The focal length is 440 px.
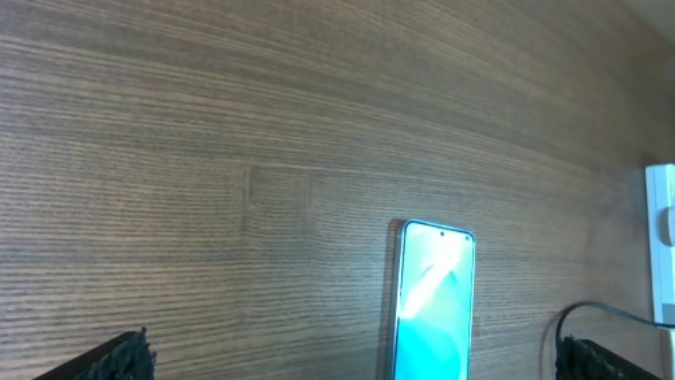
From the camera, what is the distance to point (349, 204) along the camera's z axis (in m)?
0.27

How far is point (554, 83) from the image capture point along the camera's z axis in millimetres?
423

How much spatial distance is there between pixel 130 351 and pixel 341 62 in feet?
0.73

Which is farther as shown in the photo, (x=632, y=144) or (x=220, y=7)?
(x=632, y=144)

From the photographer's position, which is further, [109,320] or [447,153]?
[447,153]

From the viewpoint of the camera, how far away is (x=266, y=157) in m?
0.24

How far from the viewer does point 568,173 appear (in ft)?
1.37

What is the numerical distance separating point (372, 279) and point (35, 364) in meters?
0.17

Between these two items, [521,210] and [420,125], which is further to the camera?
[521,210]

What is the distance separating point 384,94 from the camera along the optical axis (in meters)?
0.29

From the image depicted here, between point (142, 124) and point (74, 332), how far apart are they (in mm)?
93

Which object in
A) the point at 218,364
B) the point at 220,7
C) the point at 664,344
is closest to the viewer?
the point at 218,364

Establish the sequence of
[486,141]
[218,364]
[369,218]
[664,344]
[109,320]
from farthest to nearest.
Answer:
[664,344] → [486,141] → [369,218] → [218,364] → [109,320]

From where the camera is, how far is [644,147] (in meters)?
0.54

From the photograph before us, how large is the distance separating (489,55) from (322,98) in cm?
18.1

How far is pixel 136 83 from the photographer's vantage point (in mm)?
207

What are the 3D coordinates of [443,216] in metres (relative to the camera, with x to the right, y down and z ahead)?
(0.076, 0.019, 0.309)

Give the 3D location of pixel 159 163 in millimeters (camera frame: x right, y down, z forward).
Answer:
(-83, -12, 207)

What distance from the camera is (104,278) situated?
7.43 inches

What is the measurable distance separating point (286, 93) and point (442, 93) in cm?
13.3

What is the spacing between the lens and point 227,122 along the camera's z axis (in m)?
0.23

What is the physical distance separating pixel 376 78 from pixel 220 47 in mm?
104

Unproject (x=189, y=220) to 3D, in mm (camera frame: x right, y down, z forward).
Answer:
(-70, 15, 212)
